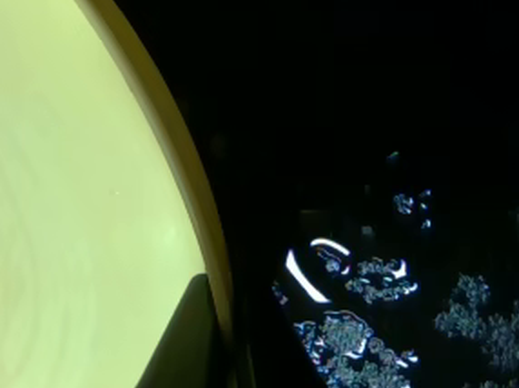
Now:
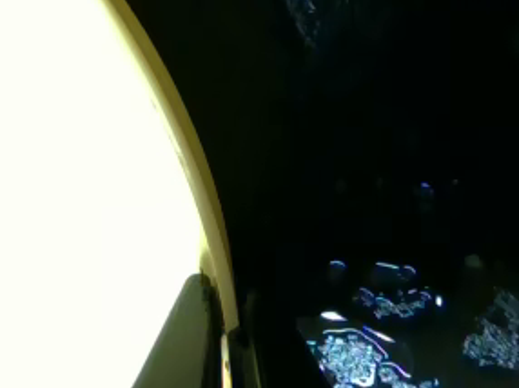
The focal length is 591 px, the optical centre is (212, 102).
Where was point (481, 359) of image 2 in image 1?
[449, 332]
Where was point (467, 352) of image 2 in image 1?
[438, 326]
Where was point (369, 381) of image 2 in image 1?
[360, 353]
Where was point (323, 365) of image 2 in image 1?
[322, 342]
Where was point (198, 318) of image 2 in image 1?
on the gripper
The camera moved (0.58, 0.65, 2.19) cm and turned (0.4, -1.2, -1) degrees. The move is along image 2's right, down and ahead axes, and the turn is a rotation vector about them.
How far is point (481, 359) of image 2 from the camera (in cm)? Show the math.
In image 1: (449, 332)
Lens distortion: small
Without the rotation = (449, 332) rotated by (-0.4, 1.2, 1) degrees = (460, 343)
Disparity in x = 460 - 481 = -21 px
Pixels from centre = 460 - 212 = 248 px
Depth = (focal length * move right - pixels from centre * move ahead) / disparity = (591 * 0.58 - 248 * 2.19) / (-21) = (342.78 - 543.12) / (-21) = -200.34 / (-21) = 9.5 cm
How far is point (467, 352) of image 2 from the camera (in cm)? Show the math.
In image 1: (438, 326)
Lens distortion: small
Without the rotation = (438, 326) rotated by (-0.4, 1.2, 1) degrees = (449, 337)
Disparity in x = 449 - 467 = -18 px
Pixels from centre = 449 - 212 = 237 px
Depth = (focal length * move right - pixels from centre * move ahead) / disparity = (591 * 0.58 - 237 * 2.19) / (-18) = (342.78 - 519.03) / (-18) = -176.25 / (-18) = 9.8 cm
